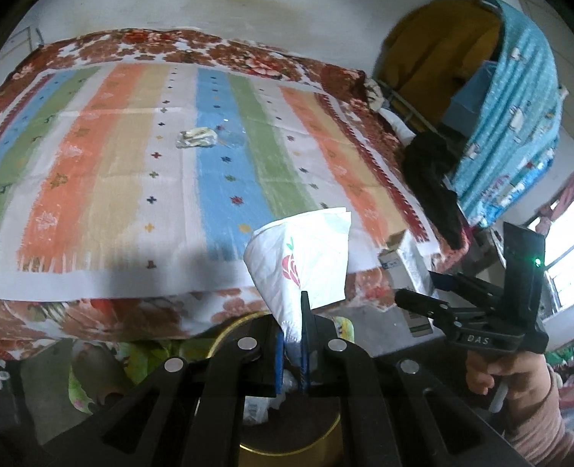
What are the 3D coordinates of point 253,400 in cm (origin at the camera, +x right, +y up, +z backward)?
(-6.6, -32.1, -36.5)

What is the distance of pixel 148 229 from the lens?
288 mm

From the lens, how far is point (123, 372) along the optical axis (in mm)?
366

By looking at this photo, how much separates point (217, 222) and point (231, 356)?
0.294 metres

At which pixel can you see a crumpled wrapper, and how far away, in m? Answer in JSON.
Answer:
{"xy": [196, 138], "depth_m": 0.415}

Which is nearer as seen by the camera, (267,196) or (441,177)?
(267,196)

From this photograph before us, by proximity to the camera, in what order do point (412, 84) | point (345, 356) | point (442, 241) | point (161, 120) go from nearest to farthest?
1. point (345, 356)
2. point (161, 120)
3. point (442, 241)
4. point (412, 84)

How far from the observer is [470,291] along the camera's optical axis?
19.5 centimetres

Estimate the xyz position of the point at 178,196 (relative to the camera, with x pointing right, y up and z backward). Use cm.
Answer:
(-17.3, 6.1, -34.3)

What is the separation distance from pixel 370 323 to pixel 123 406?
1211 mm

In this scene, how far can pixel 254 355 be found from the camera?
7.2 cm

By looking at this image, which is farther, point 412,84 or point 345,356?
point 412,84

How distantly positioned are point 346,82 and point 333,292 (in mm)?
1339

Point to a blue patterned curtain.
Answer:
[516, 125]

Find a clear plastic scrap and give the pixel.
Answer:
(233, 136)

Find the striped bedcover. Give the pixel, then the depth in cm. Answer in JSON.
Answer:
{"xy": [98, 174], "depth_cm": 29.5}

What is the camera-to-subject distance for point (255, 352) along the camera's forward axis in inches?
2.85

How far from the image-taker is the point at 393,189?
0.682 meters

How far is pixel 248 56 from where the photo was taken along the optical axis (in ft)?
2.824

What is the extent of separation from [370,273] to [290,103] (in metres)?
0.661

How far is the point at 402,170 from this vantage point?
82.3 cm
